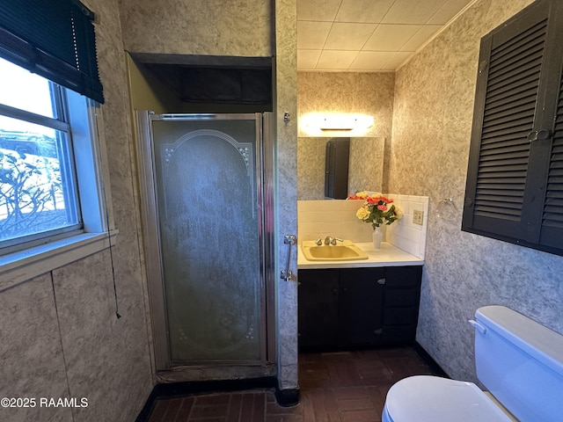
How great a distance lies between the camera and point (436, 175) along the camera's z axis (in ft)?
5.22

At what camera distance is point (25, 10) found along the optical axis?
2.39ft

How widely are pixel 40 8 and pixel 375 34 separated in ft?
6.01

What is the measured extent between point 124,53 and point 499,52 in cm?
203

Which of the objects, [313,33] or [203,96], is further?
[203,96]

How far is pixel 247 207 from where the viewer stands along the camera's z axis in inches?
54.9

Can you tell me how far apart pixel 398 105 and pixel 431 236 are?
127 centimetres

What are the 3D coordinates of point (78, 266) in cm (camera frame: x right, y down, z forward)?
(-87, 24, 92)

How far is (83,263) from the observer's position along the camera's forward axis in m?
0.94

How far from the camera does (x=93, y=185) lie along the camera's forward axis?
1.03 meters

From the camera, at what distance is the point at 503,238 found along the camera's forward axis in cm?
111

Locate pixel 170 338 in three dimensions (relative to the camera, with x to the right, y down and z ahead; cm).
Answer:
(-78, 90, 150)

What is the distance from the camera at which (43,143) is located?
0.87m

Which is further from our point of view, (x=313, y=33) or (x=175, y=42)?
(x=313, y=33)

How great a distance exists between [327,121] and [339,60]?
50cm

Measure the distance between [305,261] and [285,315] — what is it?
0.46 meters

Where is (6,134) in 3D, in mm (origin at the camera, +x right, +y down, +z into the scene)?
(-931, -261, 724)

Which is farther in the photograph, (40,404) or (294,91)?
(294,91)

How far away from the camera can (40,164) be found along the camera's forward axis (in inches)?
33.6

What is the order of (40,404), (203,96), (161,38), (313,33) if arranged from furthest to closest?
(203,96), (313,33), (161,38), (40,404)

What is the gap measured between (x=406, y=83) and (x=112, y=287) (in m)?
2.65

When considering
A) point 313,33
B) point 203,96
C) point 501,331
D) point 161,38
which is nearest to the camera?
point 501,331

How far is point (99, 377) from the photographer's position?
101 cm
